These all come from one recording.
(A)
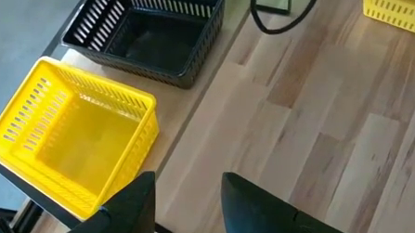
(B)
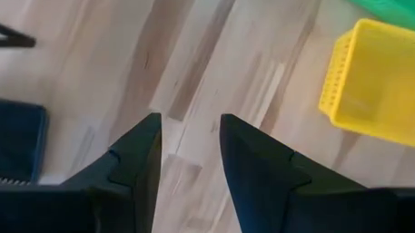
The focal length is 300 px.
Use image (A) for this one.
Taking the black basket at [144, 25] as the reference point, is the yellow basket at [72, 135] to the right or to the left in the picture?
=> left
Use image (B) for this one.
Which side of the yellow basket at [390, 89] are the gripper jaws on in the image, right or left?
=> left
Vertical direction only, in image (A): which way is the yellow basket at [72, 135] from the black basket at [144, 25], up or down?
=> down
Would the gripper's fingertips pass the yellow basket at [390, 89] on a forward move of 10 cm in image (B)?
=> nope
